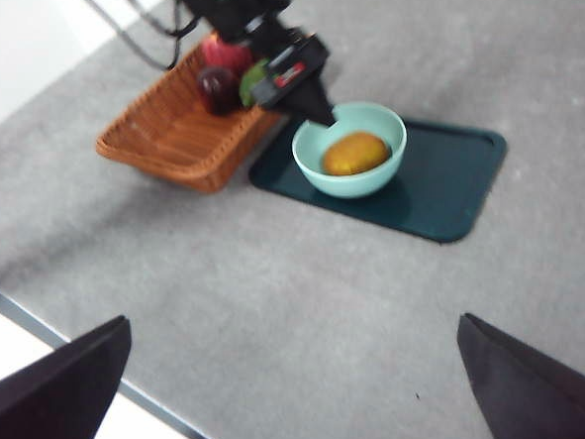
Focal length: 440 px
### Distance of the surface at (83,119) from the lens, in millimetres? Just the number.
729

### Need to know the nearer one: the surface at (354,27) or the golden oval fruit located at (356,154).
golden oval fruit located at (356,154)

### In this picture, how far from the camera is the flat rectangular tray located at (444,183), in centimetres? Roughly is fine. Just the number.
48

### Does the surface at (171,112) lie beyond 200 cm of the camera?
no

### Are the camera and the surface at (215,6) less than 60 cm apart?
yes

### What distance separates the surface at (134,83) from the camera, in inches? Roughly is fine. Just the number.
30

